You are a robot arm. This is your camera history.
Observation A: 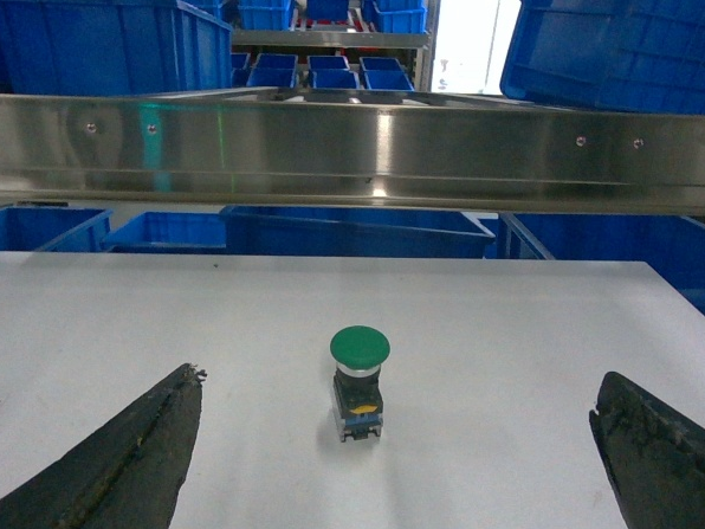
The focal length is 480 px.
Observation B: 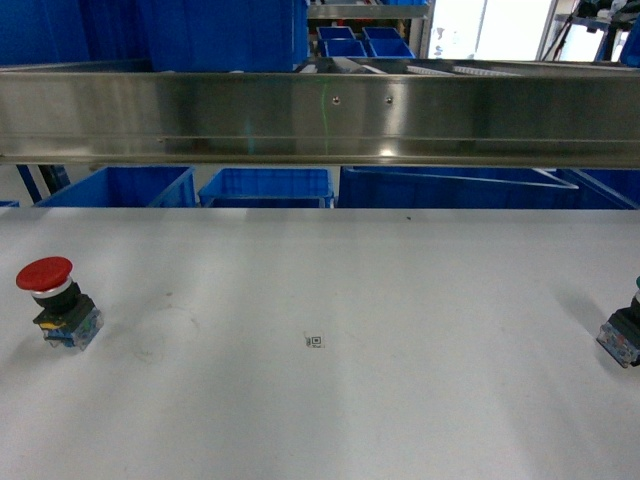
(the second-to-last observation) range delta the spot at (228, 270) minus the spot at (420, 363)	4.6 inches.
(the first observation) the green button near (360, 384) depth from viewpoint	11.7 inches.
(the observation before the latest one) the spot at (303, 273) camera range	20.2 inches.
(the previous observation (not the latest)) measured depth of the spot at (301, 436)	12.7 inches.
